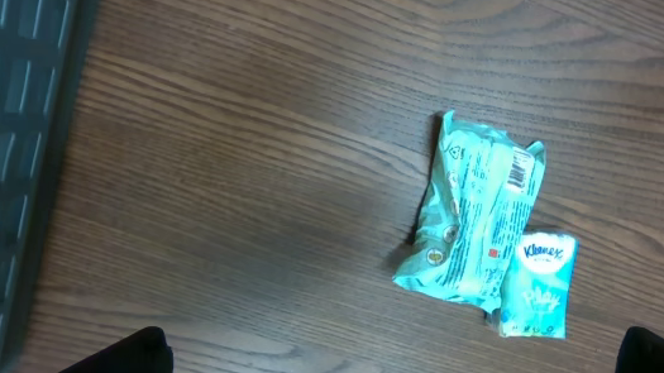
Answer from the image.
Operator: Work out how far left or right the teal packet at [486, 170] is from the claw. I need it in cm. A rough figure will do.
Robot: Right by 7 centimeters
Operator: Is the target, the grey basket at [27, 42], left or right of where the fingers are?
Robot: Left
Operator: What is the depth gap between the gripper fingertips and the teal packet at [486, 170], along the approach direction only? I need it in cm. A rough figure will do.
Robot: Approx. 18 centimeters
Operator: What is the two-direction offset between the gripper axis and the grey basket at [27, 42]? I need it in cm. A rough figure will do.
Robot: Left by 16 centimeters; up by 6 centimeters
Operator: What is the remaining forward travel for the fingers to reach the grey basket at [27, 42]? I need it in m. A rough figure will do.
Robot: Approx. 0.14 meters
